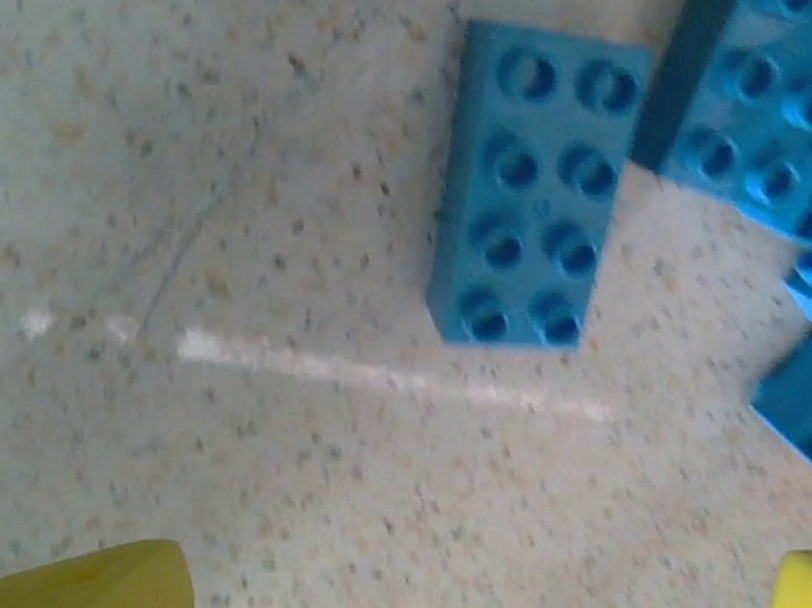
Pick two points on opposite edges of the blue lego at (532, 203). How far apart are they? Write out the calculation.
Physical size ≈ 6.1 cm
Edge pixels: (510, 345), (560, 35)
Size in the image = √((560 - 510)² + (345 - 35)²) = 314 px
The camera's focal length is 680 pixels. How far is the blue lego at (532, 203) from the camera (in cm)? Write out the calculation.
Distance = focal length · physical size / size in the image = 680 · 6.1 / 314 = 13.2 cm
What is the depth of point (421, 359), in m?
0.17
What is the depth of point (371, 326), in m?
0.16
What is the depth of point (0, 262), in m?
0.13
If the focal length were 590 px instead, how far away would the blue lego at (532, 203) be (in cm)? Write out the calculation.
Distance = focal length · physical size / size in the image = 590 · 6.1 / 314 = 11.5 cm
